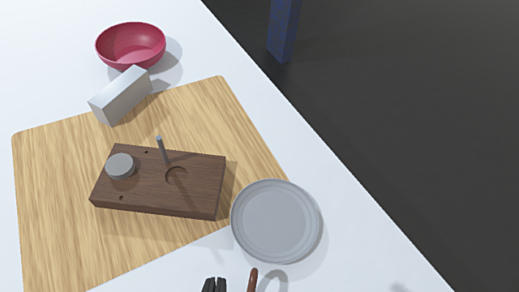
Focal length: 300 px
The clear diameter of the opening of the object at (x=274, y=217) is 13.3cm.
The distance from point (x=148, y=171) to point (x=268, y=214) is 19.8cm.
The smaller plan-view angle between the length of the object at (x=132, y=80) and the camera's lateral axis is 62°.
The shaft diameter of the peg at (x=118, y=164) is 4.0cm.
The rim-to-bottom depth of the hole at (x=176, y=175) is 0.5cm.
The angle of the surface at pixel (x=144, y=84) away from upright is 0°.
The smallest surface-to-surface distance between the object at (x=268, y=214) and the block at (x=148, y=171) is 2.1cm.
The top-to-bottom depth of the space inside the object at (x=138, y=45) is 4.0cm.
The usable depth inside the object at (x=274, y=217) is 1.0cm.
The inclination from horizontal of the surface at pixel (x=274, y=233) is 0°.
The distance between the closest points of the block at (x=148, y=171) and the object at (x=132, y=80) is 5.8cm.
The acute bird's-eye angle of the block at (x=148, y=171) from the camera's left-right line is 6°.
